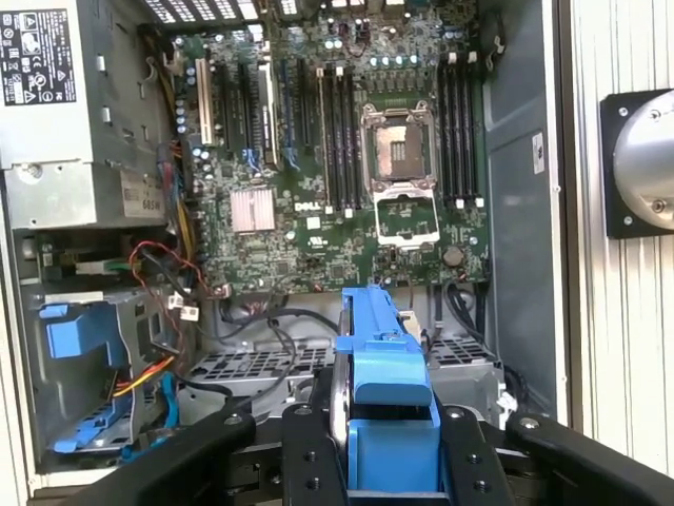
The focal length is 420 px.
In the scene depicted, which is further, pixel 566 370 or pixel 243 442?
pixel 566 370

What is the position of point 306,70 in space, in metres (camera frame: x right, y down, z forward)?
(-0.031, -0.200, 0.441)

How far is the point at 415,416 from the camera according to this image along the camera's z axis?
10.4 cm

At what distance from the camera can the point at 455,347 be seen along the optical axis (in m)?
0.440

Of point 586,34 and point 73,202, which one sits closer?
point 73,202

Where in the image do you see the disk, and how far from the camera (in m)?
(339,406), 0.108 m

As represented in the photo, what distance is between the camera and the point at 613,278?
48.3cm

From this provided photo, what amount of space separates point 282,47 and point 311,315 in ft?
0.953

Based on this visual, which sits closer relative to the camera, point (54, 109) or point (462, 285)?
point (54, 109)

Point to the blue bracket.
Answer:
[383,390]

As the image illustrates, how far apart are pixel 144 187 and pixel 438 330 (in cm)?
34.0

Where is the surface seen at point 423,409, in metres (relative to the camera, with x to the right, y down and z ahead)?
(0.022, 0.039, 0.107)

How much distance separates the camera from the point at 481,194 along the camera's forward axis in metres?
0.451

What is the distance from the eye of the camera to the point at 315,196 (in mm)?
454

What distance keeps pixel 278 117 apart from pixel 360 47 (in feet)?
0.441

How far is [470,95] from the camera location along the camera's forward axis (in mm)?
441

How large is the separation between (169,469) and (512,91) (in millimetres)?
401

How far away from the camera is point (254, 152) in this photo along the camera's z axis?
1.470 ft

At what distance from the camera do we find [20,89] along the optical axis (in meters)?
0.299
